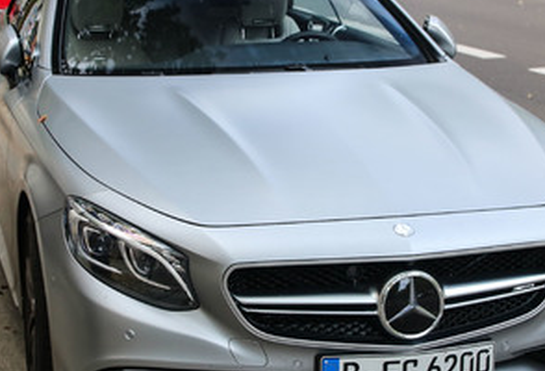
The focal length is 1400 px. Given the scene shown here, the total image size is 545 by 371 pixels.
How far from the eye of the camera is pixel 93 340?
3.99 metres

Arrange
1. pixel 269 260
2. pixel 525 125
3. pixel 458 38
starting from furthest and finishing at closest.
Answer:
pixel 458 38, pixel 525 125, pixel 269 260

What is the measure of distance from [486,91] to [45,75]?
5.52 ft

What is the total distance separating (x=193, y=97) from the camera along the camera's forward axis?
16.4ft

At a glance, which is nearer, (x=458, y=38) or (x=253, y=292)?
(x=253, y=292)

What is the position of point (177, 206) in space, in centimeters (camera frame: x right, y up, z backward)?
(-28, -6, -405)

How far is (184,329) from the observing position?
12.8 ft

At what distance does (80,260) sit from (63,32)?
1729 millimetres

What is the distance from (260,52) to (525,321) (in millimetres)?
1889

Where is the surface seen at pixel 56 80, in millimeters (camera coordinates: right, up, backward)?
(-809, 392, -5216)

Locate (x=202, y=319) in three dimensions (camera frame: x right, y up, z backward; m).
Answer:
(-0.20, -0.38, -3.93)

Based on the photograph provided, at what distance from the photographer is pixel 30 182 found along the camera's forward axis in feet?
15.1

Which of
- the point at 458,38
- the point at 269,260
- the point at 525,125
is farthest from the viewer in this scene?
the point at 458,38

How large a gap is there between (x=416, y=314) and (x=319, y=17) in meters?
2.27

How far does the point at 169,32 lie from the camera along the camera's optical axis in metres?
5.61

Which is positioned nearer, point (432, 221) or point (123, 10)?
point (432, 221)

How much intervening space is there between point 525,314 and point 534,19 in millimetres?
15535

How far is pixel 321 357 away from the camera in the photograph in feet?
13.0

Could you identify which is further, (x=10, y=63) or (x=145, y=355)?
(x=10, y=63)

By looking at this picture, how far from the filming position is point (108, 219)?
4064mm

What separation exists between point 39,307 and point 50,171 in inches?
17.0

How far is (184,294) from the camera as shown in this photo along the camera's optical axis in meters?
3.94

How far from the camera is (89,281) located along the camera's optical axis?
4.02 meters
